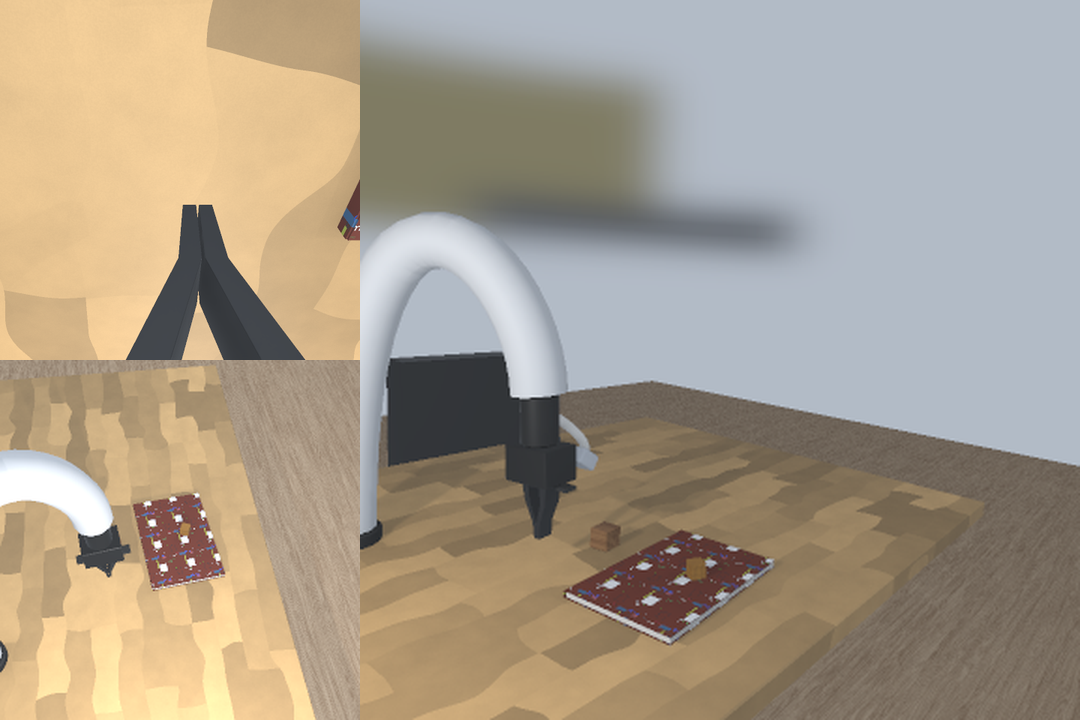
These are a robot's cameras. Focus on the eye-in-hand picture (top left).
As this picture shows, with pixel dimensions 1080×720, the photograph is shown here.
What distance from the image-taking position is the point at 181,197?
0.157 metres

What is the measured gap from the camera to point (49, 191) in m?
0.149

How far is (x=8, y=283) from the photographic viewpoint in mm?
188

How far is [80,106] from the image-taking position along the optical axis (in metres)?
0.125

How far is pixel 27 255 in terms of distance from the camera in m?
0.175

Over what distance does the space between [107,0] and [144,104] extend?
1.53 inches

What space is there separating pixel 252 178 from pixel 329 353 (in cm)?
20.7

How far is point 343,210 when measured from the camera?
0.170 metres

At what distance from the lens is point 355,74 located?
12.7 centimetres

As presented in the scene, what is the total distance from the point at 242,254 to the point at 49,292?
0.407 ft

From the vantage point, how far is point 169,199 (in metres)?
0.158

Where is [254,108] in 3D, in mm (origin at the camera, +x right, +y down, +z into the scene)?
(31, -30, 132)

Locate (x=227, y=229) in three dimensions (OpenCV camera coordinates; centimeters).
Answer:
(2.6, 2.8, 17.3)

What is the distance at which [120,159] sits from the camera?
0.142m

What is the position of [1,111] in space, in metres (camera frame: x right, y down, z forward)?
(-0.073, -0.028, 0.124)
